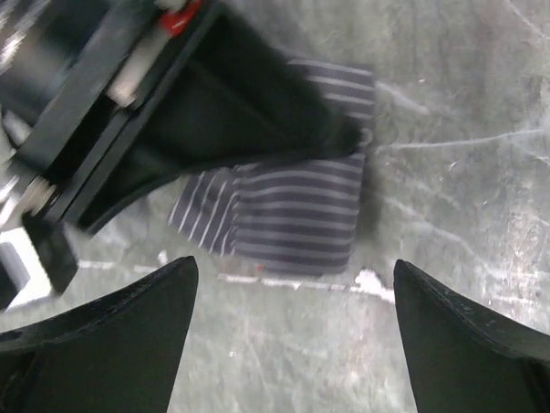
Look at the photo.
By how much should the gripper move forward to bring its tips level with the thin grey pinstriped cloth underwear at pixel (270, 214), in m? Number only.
0.038
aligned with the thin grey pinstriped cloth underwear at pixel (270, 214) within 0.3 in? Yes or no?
No.
